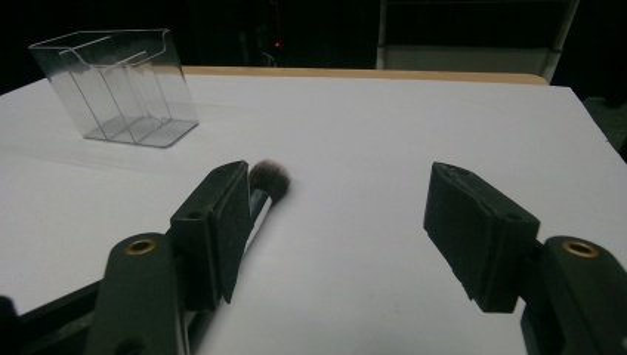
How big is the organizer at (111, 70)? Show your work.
True size ~ 12.6 cm
Opposite edges: (97, 32), (132, 143)
Size in pixels = sqrt((132 - 97)**2 + (143 - 32)**2) = 116 px
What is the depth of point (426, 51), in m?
1.557
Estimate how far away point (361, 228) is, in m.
0.215
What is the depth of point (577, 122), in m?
0.296
